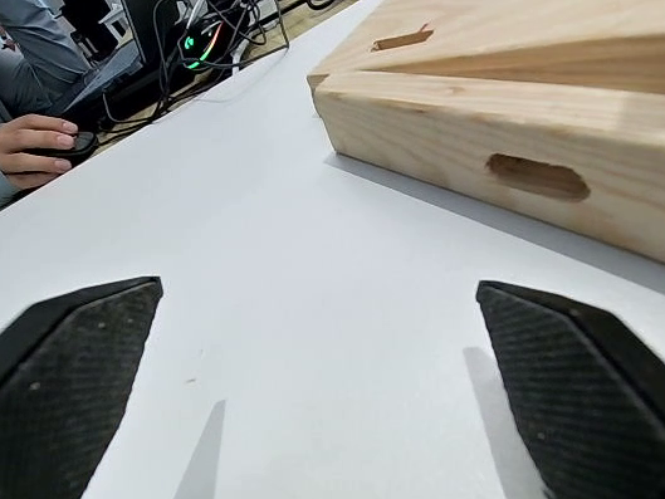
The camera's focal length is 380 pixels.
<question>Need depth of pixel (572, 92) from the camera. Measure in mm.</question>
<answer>about 112 mm</answer>
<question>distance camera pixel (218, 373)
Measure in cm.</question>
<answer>about 14.1 cm</answer>
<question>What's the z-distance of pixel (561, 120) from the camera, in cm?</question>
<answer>about 10.6 cm</answer>
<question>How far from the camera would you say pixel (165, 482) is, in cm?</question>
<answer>about 11.6 cm</answer>
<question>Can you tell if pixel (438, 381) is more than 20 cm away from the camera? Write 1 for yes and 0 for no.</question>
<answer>0</answer>
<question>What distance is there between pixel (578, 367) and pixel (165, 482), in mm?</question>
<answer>about 123 mm</answer>
